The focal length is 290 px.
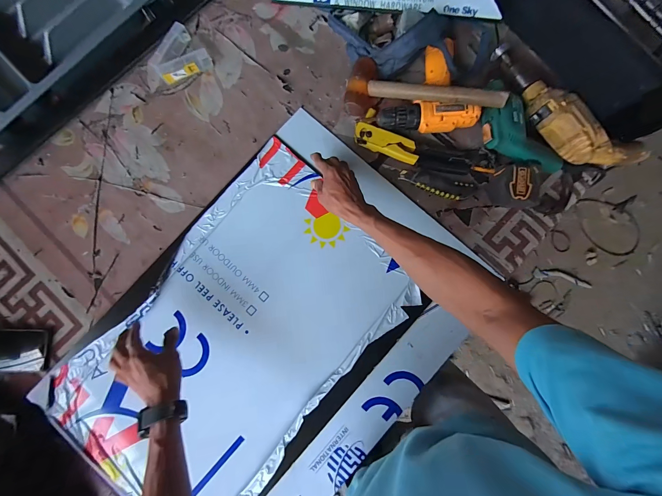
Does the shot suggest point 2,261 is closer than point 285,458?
No

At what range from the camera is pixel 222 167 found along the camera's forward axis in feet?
1.90

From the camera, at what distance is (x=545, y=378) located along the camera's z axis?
0.726 ft

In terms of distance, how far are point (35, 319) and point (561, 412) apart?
2.667 feet

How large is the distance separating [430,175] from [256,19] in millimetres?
492

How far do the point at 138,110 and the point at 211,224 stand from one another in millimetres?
290

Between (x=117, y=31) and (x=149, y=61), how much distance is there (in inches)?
3.60

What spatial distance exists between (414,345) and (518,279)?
3.254ft

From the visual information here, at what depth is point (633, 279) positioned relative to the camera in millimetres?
1251

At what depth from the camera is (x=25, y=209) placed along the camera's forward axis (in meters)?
0.57

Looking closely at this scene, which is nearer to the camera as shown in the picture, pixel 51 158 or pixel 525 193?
pixel 525 193

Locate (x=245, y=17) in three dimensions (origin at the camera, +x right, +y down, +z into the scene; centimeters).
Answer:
(-18.0, -48.9, 60.5)

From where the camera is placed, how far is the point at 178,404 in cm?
41.4

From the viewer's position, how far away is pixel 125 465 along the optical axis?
0.52m

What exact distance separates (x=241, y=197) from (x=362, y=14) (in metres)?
0.43

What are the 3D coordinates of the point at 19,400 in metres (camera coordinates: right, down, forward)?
(-0.577, 0.283, 0.528)

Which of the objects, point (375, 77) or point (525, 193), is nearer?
point (525, 193)

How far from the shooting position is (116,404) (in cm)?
54.3

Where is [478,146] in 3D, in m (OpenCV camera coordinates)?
(0.295, -0.203, 0.571)

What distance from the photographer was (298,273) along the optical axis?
21.95 inches

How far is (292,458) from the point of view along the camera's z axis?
0.52 metres
